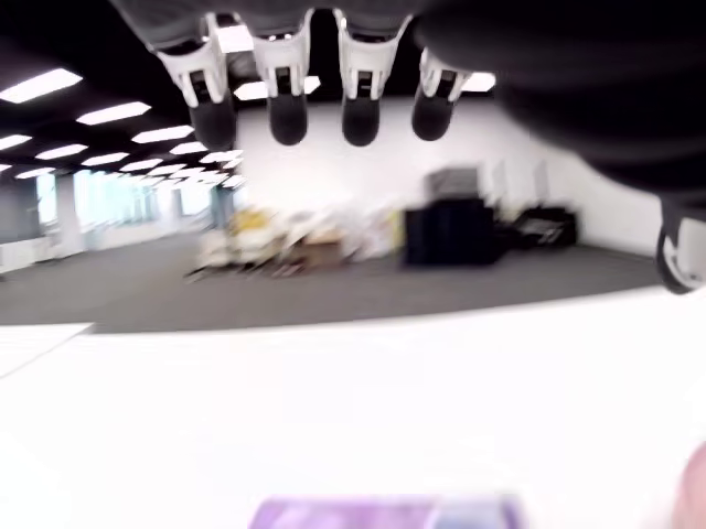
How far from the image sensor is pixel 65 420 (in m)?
0.339

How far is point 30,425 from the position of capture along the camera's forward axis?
1.037ft

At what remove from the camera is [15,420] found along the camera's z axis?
32.1cm

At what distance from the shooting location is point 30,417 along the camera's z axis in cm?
33.4

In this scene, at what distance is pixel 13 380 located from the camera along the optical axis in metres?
0.420

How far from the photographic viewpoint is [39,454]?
27.0 cm

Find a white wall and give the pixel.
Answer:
[354,177]
